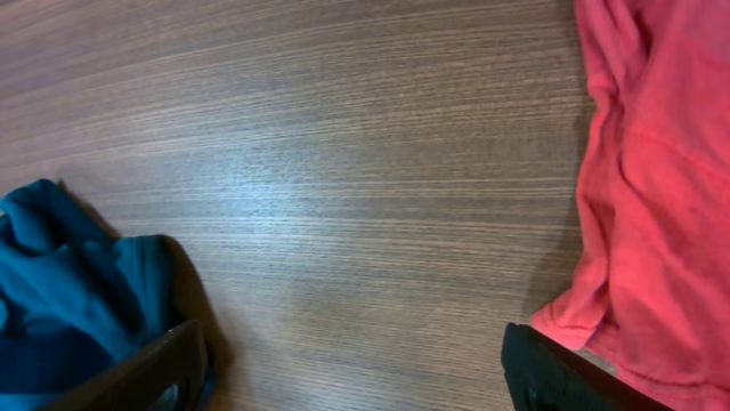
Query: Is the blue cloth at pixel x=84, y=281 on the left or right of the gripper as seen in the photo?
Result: Left
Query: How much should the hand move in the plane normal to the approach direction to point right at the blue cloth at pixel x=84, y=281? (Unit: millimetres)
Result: Left 208 mm, then down 95 mm
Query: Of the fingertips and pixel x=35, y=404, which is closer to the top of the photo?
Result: The fingertips
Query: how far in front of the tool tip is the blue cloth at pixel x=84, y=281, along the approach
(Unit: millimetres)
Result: 152 mm
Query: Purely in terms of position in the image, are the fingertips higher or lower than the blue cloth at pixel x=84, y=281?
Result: Lower
